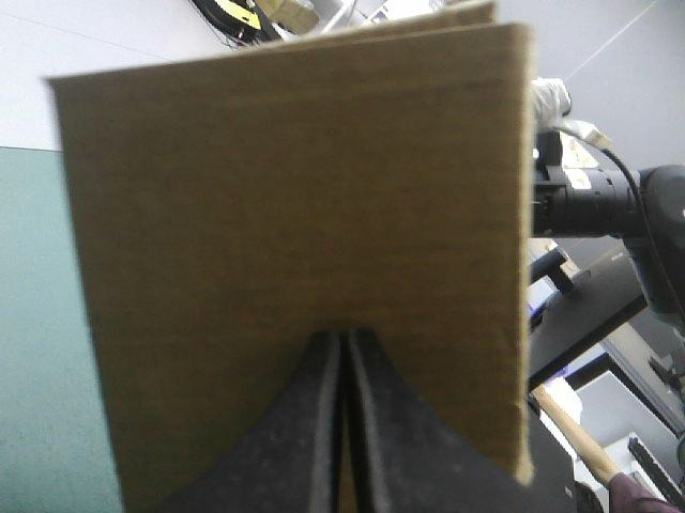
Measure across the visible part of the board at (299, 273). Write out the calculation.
True span ≈ 10.4 cm
Endpoints: (87, 309), (528, 235)
Apparent span = √((528 - 87)² + (309 - 235)²) = 447 px
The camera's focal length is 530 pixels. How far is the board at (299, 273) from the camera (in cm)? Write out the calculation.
Depth = focal length × true span / apparent span = 530 × 10.4 / 447 = 12.3 cm
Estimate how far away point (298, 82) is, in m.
0.11
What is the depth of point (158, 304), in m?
0.12
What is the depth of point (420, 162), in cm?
11.0
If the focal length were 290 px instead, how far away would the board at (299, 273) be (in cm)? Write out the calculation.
Depth = focal length × true span / apparent span = 290 × 10.4 / 447 = 6.7 cm
